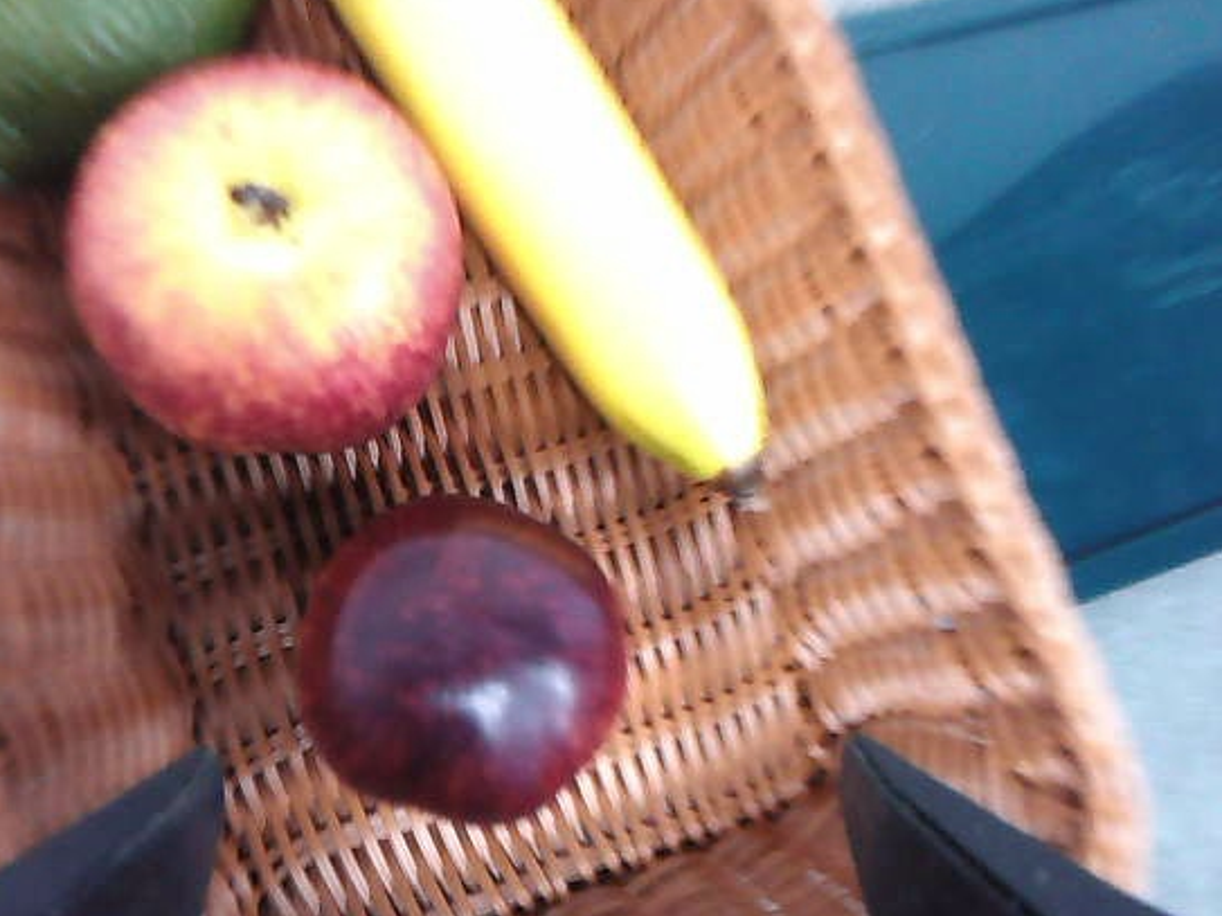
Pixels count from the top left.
Input: how far is it the plum at (464,656) to the banana at (554,199)
Give it in millimeters. Roughly is fine. Just the number.
Output: 94
Input: how wide would u say the plum at (464,656) is
Give it in millimeters. Roughly is fine. Just the number.
Output: 59
Input: Given the basket at (926,570) and the plum at (464,656), return the one closer to the camera.
Output: plum
